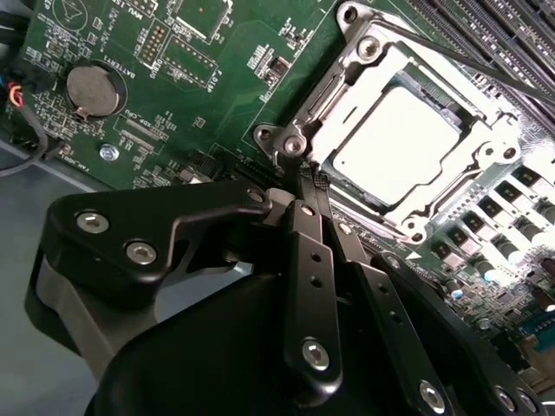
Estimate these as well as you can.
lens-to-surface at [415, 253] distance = 181 millimeters
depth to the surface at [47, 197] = 145 millimeters
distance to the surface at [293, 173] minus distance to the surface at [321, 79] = 21 millimeters
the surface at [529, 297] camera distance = 198 millimeters
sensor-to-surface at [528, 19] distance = 124 millimeters
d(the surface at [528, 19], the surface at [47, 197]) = 202 millimeters
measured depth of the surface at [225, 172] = 141 millimeters
